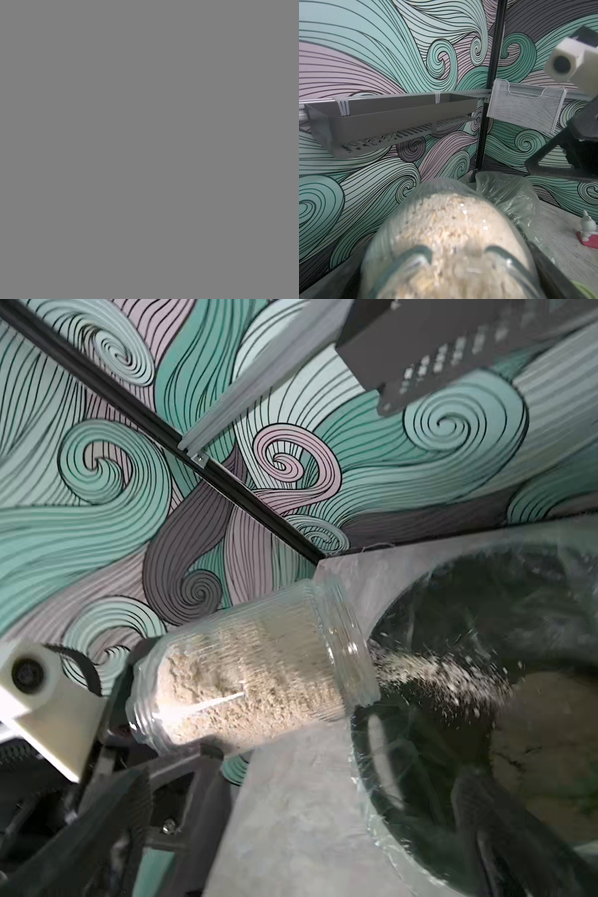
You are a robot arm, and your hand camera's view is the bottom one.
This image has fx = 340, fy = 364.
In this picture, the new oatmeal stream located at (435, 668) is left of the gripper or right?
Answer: right
